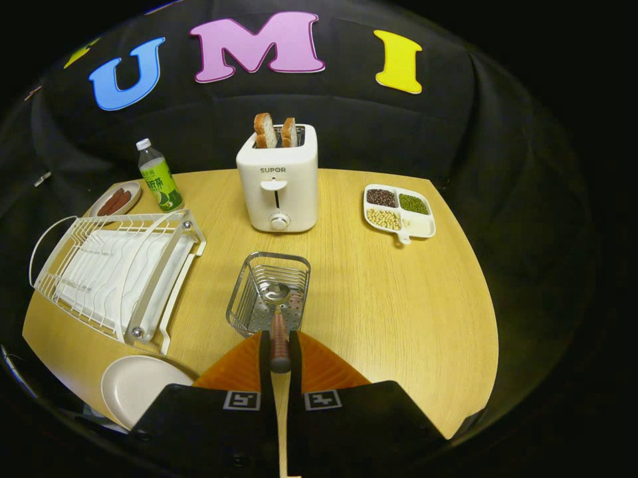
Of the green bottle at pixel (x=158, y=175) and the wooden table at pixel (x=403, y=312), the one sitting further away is the green bottle.
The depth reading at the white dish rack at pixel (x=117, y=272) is 28 cm.
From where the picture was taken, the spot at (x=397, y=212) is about 42 cm away.
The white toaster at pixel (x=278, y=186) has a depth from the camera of 29 cm.
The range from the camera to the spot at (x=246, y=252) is 36 cm.
